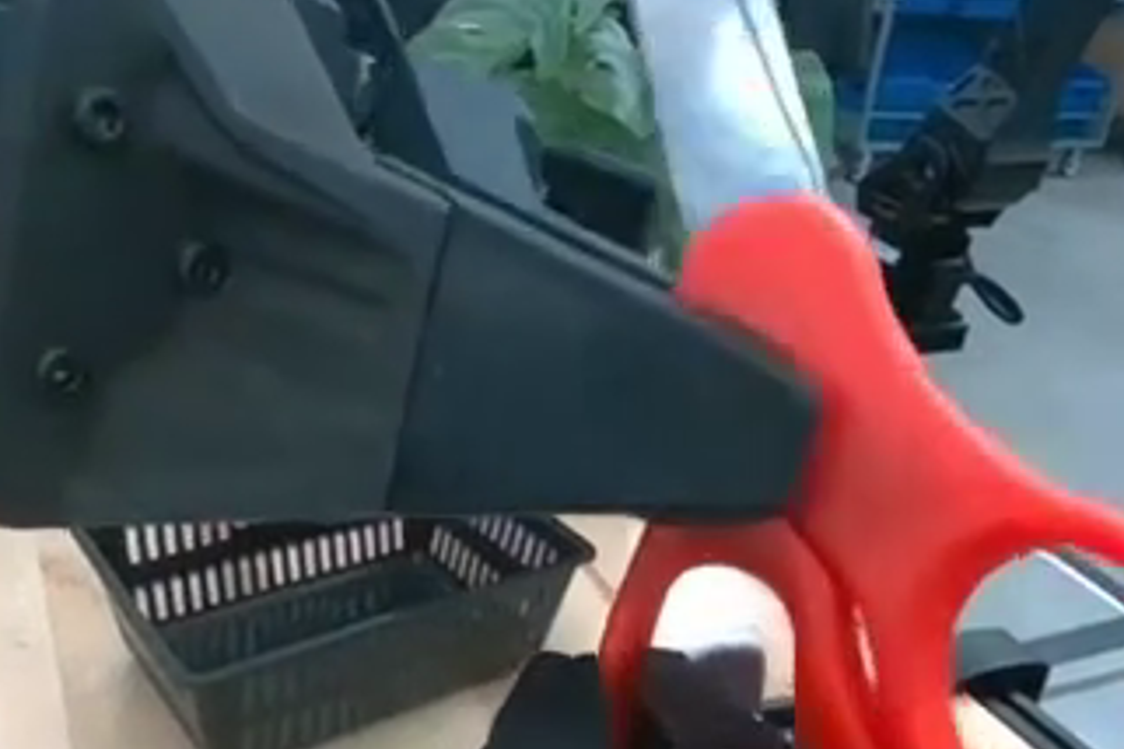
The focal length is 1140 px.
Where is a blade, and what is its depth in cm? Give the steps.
Location: (712, 40)
Edge pixels: (643, 50), (776, 17)
Apparent size = √((776 − 643)² + (50 − 17)²) = 137 px
Actual size ≈ 1.5 cm
Depth = focal length × actual size / apparent size = 1140 × 1.5 / 137 = 12.5 cm
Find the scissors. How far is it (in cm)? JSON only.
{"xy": [922, 509], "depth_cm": 10.3}
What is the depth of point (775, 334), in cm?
10.7
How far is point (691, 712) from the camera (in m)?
0.090
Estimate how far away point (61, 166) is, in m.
0.099
